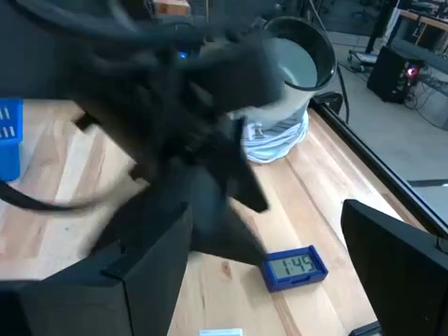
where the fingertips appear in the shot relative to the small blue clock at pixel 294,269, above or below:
Above
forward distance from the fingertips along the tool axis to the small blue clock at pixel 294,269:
15.2 centimeters
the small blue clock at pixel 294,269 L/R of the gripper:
Right
